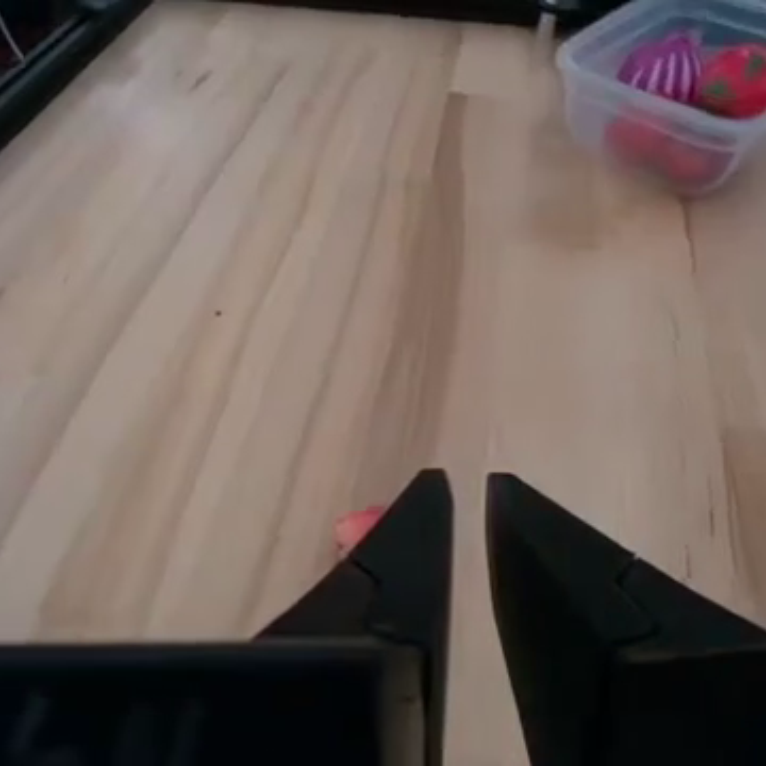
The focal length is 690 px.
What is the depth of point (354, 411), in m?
0.28
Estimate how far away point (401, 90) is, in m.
0.45
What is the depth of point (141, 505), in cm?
24.4
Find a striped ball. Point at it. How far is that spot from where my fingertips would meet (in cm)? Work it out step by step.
Where the fingertips would meet: at (468, 510), depth ≈ 11.0 cm
Striped ball: at (662, 67), depth ≈ 39.8 cm
Forward = object depth − fingertip depth = 39.8 − 11.0 = 28.8 cm
Right of the fingertips ≈ 14.0 cm
Down from the fingertips ≈ -20.7 cm
Straight-line distance = √(forward² + right² + down²) = √(28.8² + 14.0² + (-20.7)²) = 38.1 cm
